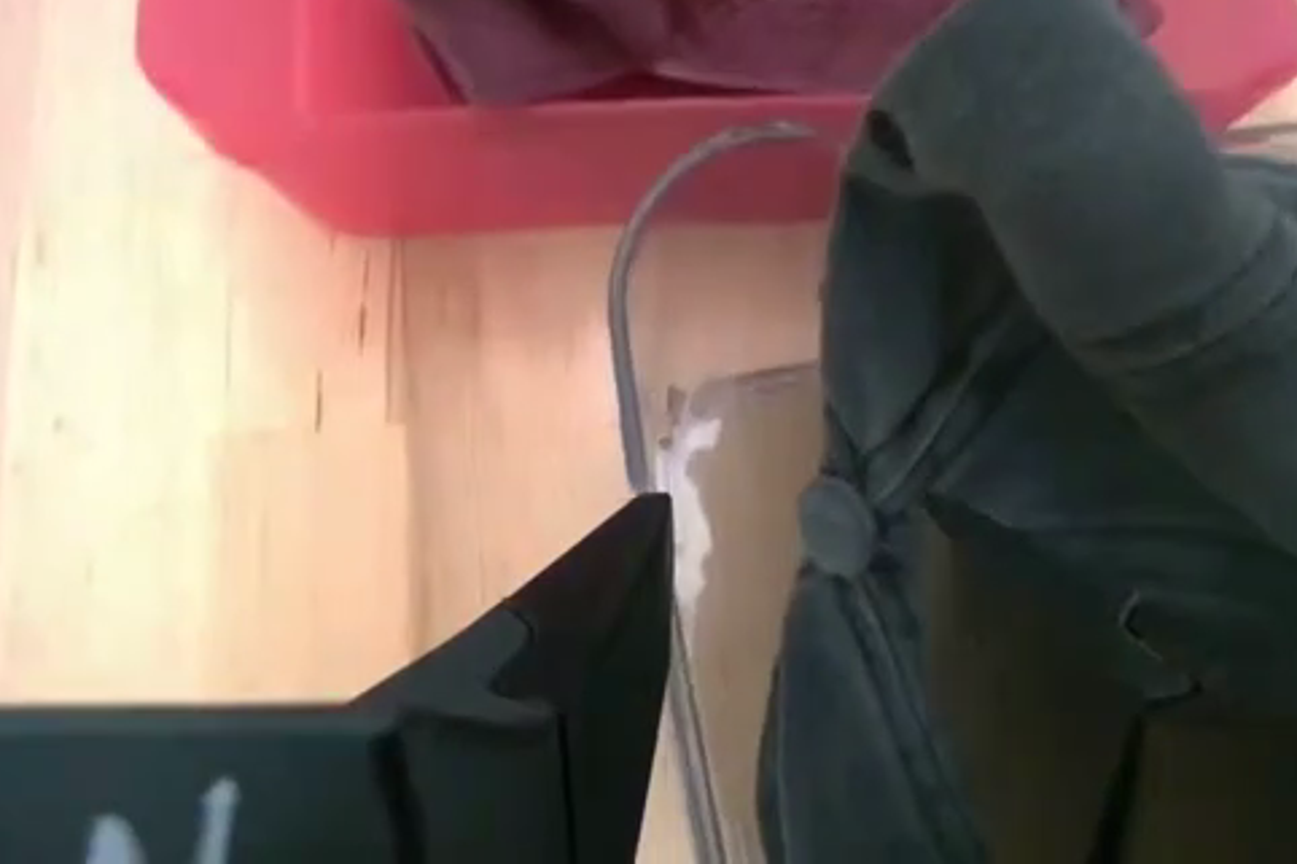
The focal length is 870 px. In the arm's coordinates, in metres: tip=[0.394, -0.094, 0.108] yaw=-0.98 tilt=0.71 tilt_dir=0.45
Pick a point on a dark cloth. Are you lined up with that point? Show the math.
Dark cloth: at (1204, 356)
Going straight down, the gripper lands at: (704, 623)
Gap right in the image ≈ 0.061 m
Gap up in the image ≈ 0.029 m
Image right, in the arm's axes = (cos(yaw), sin(yaw)) = (cos(-0.98), sin(-0.98)) = (0.557, -0.830)
Image up, in the arm's axes = (-sin(yaw), cos(yaw)) = (0.830, 0.557)
Move = gap right * image right + gap up * image up = 0.061 * (0.557, -0.830) + 0.029 * (0.830, 0.557) = (0.058, -0.034) m
New position = tip + move = (0.394, -0.094) + (0.058, -0.034) = (0.452, -0.128) m
Distance to move = sqrt(0.058^2 + (-0.034)^2) = 0.067 m
Lined up (within 0.02 m)? 0.067 >= 0.02, so no
